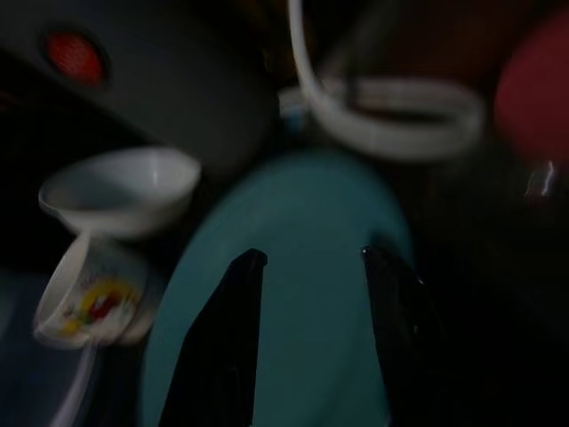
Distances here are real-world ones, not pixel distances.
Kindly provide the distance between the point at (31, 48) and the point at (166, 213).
About 16.7 cm.
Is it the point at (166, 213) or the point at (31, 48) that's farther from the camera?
The point at (166, 213).
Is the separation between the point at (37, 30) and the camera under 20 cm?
No.
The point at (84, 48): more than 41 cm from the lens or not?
No.
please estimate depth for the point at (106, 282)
About 29.2 cm.
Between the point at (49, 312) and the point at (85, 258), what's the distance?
About 6.6 cm.
